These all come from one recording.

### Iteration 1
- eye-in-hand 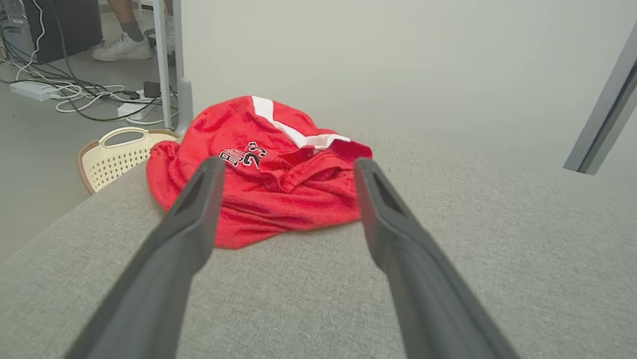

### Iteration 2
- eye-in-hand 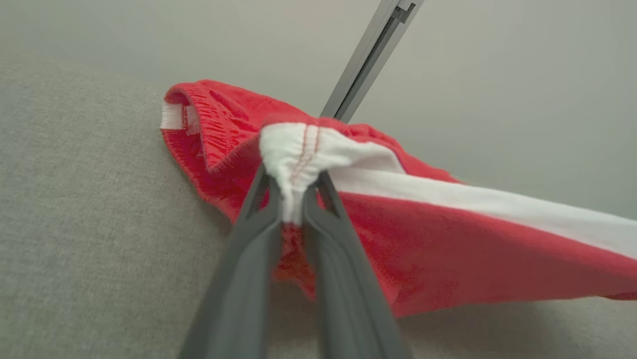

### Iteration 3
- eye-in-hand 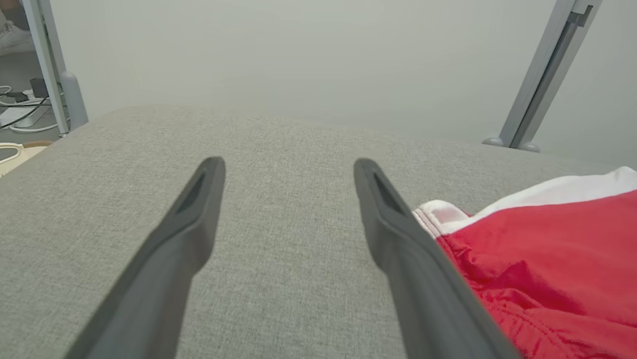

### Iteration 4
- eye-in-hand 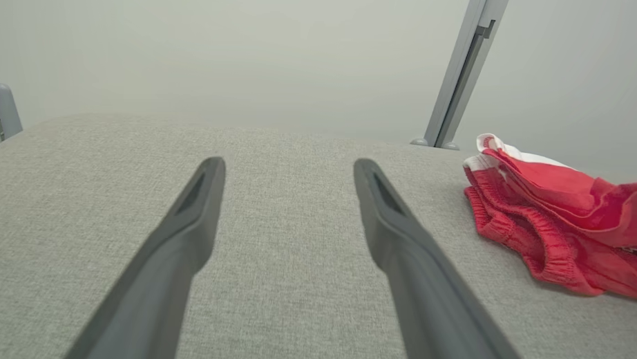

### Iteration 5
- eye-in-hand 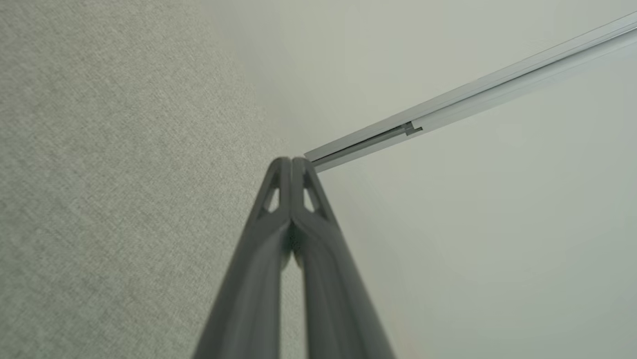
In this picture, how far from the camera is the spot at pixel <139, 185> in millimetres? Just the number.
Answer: 191
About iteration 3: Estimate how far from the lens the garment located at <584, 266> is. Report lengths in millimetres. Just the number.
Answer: 217
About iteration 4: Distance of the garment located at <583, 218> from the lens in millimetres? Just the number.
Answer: 246
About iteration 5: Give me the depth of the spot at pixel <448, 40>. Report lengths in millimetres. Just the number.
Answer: 618
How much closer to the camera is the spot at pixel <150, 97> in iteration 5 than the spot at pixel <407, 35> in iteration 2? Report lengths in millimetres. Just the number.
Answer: 370
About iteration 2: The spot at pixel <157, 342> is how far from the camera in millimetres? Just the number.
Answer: 143
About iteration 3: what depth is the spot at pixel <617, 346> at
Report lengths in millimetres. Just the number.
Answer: 162
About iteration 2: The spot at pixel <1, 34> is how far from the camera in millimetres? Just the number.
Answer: 486
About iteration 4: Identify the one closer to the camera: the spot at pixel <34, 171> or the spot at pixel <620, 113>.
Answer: spot at pixel <34, 171>
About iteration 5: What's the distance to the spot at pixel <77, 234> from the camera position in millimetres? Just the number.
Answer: 153
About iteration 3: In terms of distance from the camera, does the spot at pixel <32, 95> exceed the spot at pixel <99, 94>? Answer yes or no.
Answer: yes
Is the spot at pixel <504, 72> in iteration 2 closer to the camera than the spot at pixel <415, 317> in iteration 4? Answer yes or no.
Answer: no
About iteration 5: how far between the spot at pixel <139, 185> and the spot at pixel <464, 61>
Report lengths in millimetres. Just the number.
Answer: 629
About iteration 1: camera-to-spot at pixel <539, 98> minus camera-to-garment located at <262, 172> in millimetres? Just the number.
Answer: 377
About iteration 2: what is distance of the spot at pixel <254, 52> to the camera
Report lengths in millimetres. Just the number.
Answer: 568
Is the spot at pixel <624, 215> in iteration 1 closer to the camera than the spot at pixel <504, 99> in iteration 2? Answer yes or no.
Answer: yes
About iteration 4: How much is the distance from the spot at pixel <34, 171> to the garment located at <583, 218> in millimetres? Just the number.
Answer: 461
